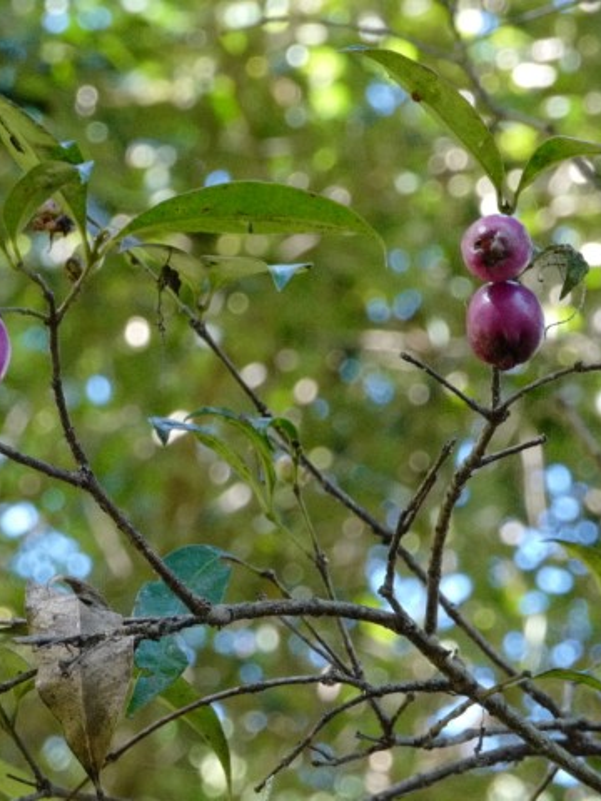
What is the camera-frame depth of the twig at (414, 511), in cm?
89.0
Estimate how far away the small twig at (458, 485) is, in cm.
89.0
